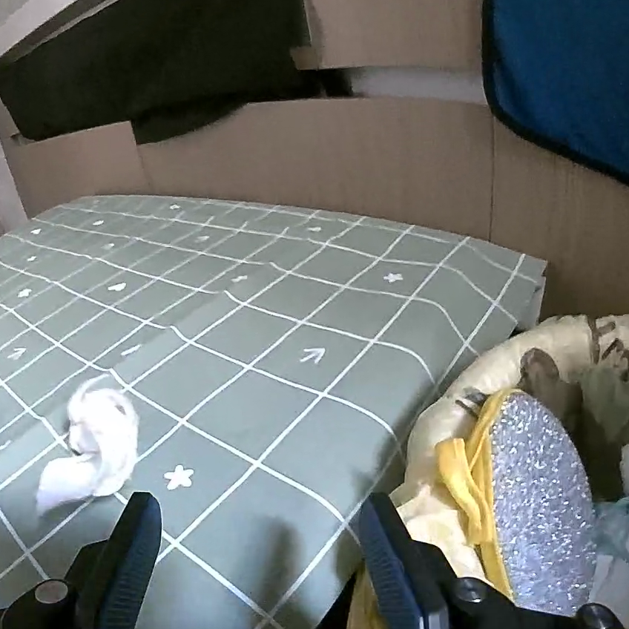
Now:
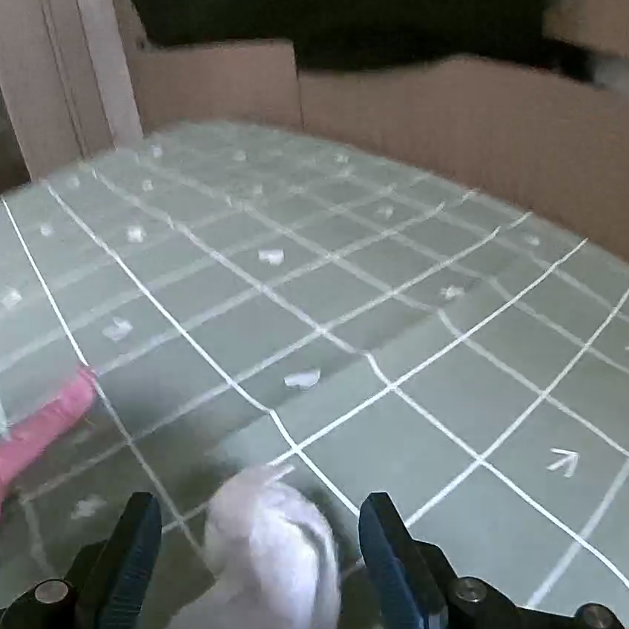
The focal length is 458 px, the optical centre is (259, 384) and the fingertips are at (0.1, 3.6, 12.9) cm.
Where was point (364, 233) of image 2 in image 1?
[185, 256]
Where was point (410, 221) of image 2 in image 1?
[221, 240]
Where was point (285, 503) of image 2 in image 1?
[106, 393]
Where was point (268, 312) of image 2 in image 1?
[113, 320]
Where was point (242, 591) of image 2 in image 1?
[90, 457]
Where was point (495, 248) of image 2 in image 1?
[282, 242]
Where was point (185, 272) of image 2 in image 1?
[59, 309]
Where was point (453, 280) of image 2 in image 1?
[243, 271]
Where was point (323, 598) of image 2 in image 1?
[127, 440]
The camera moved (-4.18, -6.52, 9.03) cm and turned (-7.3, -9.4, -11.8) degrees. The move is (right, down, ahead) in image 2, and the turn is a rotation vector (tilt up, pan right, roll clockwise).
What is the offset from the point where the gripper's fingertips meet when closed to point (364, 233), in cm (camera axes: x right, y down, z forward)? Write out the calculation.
Match in image 1: (185, 256)
Lens distortion: too large to triangulate
Estimated depth: about 27.3 cm
Right of the camera: about 6.6 cm
Down from the camera: about -9.5 cm
Offset = (right, down, depth) - fingertips = (6.6, -9.5, 27.3) - (0.1, 3.6, 12.9) = (6.5, -13.1, 14.4) cm
If I closed now, would that point be between the fingertips? no
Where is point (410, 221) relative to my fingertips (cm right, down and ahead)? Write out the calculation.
Match in image 1: (221, 240)
Lens distortion: too large to triangulate
Estimated depth: about 28.0 cm
Right of the camera: about 10.1 cm
Down from the camera: about -10.9 cm
Offset = (right, down, depth) - fingertips = (10.1, -10.9, 28.0) - (0.1, 3.6, 12.9) = (10.0, -14.5, 15.1) cm
If I closed now, would that point be between the fingertips? no
